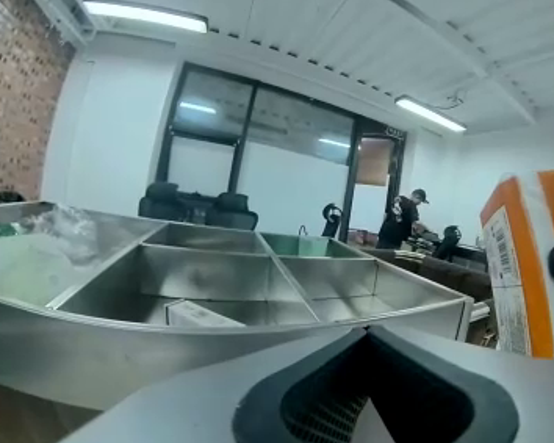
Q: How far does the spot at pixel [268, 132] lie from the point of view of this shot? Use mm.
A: 2848 mm.
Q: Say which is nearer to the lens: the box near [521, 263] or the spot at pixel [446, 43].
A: The box near [521, 263].
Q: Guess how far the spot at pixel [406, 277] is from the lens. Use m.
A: 0.342 m.
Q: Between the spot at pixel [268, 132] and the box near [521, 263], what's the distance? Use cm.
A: 298.4 cm.
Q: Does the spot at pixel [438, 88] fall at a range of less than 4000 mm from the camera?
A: Yep.
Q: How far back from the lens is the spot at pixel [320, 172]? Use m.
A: 3.035 m.
